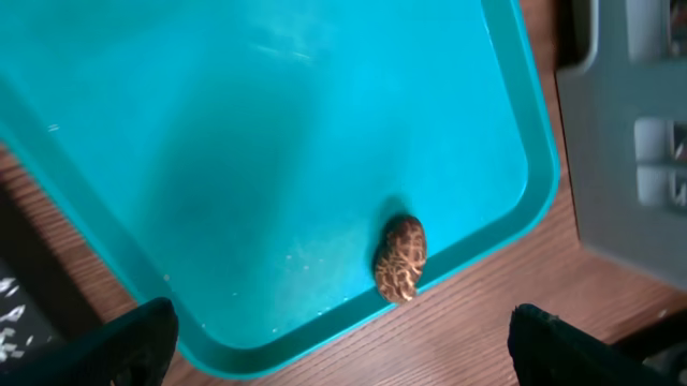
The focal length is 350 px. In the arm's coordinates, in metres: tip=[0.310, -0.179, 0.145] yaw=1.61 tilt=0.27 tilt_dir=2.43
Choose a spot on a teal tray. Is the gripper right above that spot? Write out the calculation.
Teal tray: pixel (230, 129)
Spot straight below the gripper: (301, 187)
Offset right in the picture ≈ -0.044 m
Offset up in the picture ≈ 0.040 m
Picture right, in the arm's axes = (cos(yaw), sin(yaw)) = (cos(1.61), sin(1.61)) = (-0.039, 0.999)
Picture up, in the arm's axes = (-sin(yaw), cos(yaw)) = (-0.999, -0.039)
Move = offset right * picture right + offset up * picture up = -0.044 * (-0.039, 0.999) + 0.040 * (-0.999, -0.039) = (-0.038, -0.046) m
Goal = tip + move = (0.310, -0.179) + (-0.038, -0.046) = (0.272, -0.225) m
Distance to move = sqrt((-0.038)^2 + (-0.046)^2) = 0.060 m
Lined up (within 0.02 m)? 0.060 >= 0.02, so no
